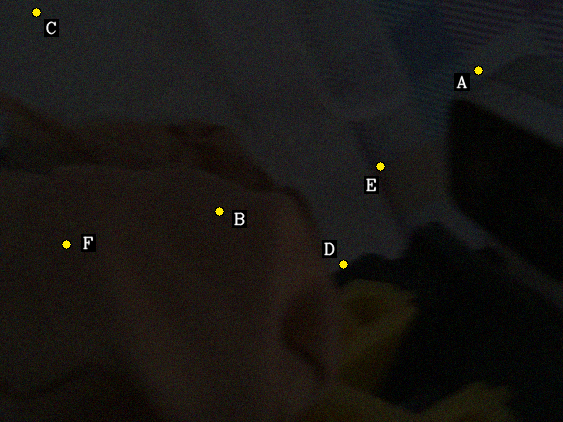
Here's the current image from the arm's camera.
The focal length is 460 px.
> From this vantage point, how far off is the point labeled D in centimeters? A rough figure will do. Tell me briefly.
53 cm.
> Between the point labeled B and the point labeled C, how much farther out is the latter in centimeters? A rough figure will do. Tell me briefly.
Roughly 26 cm.
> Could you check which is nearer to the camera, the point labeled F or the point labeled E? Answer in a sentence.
That's the point labeled F.
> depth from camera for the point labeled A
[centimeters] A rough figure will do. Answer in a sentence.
I'd estimate 65 cm.
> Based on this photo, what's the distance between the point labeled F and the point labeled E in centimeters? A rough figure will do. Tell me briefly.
Roughly 71 cm in a straight line.
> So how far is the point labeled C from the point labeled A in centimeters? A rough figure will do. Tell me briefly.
Straight line: 56 cm.
